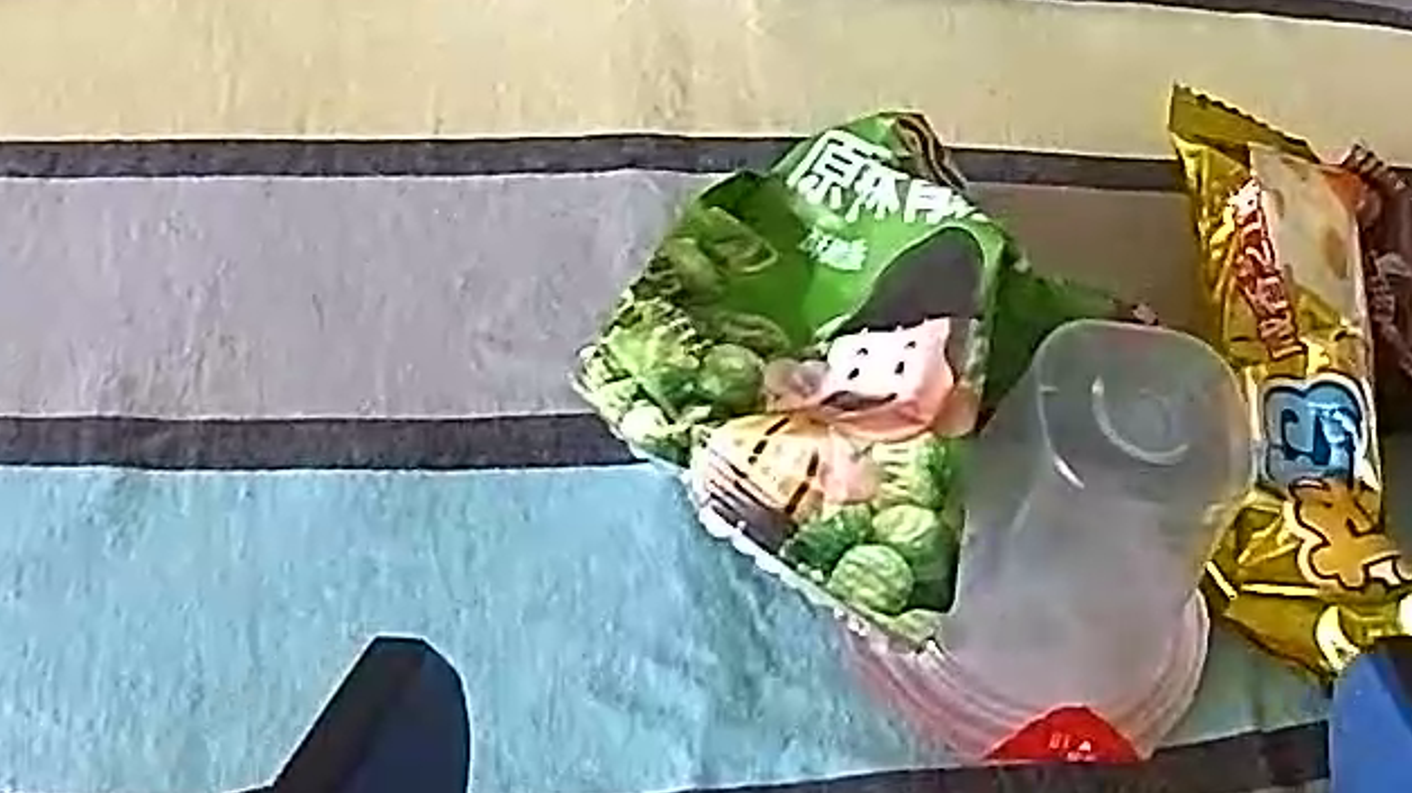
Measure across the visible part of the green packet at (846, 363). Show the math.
True size: about 4.9 cm
Endpoints: (724, 536), (968, 193)
Size in pixels = sqrt((968 - 724)^2 + (536 - 193)^2) = 421 px
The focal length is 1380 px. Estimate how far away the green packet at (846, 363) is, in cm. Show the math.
Depth = focal length * true size / size in pixels = 1380 * 4.9 / 421 = 16.1 cm
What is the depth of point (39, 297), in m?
0.165
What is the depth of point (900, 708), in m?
0.157
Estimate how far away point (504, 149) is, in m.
0.203
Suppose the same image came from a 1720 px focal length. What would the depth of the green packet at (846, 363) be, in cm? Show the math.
Depth = focal length * true size / size in pixels = 1720 * 4.9 / 421 = 20.0 cm
